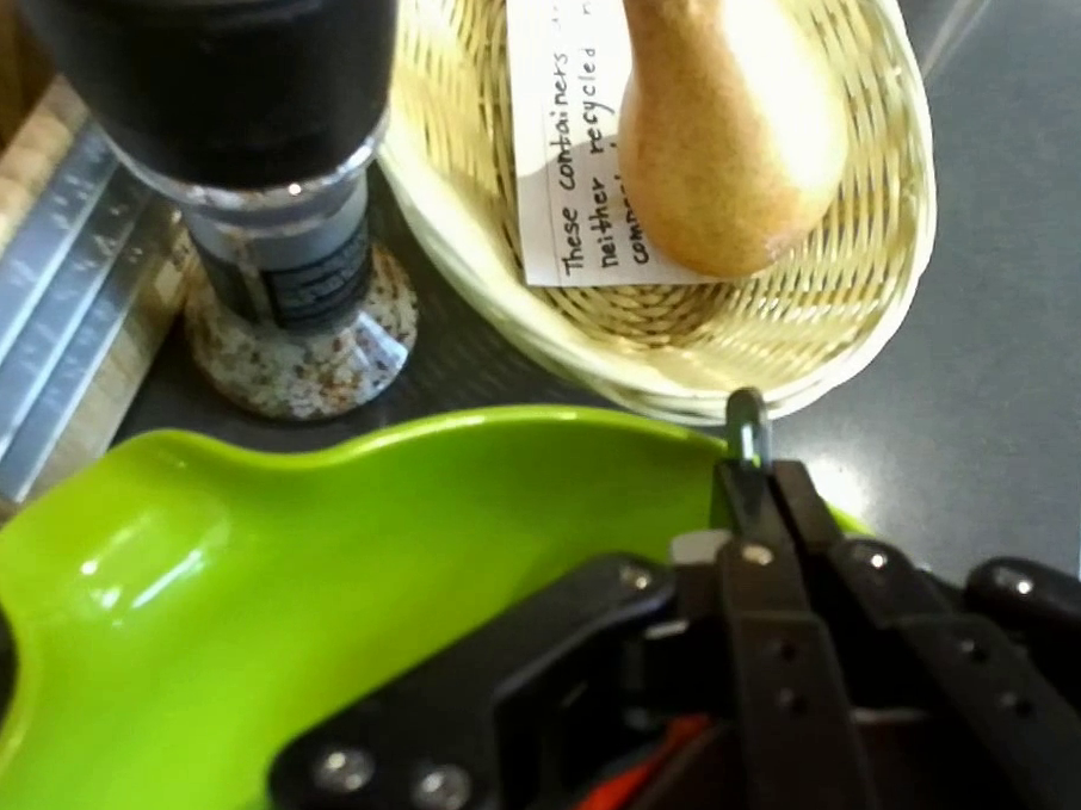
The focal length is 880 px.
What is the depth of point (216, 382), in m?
0.23
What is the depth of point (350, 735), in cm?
8.9
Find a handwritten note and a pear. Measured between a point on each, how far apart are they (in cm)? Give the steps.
Handwritten note: at (590, 248), depth ≈ 26.9 cm
Pear: at (733, 117), depth ≈ 21.3 cm
Difference in the image plane ≈ 4.1 cm
Depth difference = 26.9 − 21.3 = 5.6 cm
Straight-line distance = √(difference in the image plane² + depth difference²) = √(4.1² + 5.6²) = 6.9 cm
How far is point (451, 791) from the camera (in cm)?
8.6
